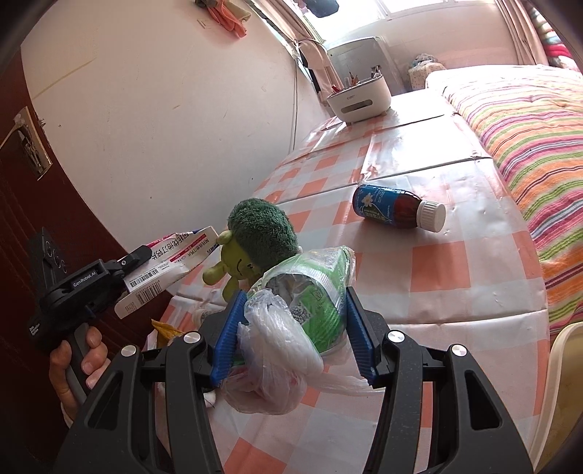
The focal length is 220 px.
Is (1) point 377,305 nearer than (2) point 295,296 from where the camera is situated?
No

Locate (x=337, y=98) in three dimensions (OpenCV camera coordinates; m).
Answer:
(0.142, -0.447, 0.601)

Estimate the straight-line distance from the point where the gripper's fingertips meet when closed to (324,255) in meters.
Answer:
0.033

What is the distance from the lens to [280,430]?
0.133 meters

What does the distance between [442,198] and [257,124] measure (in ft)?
2.950

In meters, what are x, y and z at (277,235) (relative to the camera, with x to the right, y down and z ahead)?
(-0.018, -0.005, 0.250)

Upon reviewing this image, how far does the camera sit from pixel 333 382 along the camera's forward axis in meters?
0.149

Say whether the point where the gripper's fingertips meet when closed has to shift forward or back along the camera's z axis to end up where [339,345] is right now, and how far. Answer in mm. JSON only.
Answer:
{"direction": "back", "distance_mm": 21}

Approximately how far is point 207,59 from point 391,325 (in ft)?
3.621

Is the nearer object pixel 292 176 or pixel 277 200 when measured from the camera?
pixel 277 200

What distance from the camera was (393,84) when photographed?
1.422m

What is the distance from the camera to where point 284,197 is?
1.569 feet

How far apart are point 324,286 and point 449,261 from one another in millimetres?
139

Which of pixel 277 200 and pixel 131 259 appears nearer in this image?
pixel 131 259

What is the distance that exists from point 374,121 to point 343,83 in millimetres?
1480

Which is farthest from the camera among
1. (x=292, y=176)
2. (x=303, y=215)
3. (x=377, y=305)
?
(x=292, y=176)

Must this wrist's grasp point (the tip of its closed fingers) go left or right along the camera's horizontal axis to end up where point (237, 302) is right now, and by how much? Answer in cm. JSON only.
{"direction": "left", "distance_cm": 2.7}

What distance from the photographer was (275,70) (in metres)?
1.036

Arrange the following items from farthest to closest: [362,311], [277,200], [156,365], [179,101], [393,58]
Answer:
[393,58] > [179,101] > [277,200] > [362,311] > [156,365]

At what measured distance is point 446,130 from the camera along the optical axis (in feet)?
1.068

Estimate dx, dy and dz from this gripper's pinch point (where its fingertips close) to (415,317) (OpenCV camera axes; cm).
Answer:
(9.7, 2.6, 2.3)

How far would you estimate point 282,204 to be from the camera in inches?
18.03

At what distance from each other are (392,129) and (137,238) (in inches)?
28.71

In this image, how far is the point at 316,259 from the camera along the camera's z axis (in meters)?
0.129

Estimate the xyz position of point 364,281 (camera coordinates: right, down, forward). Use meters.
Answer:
(0.070, 0.041, 0.210)

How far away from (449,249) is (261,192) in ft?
1.621

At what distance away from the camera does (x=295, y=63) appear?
47.20 inches
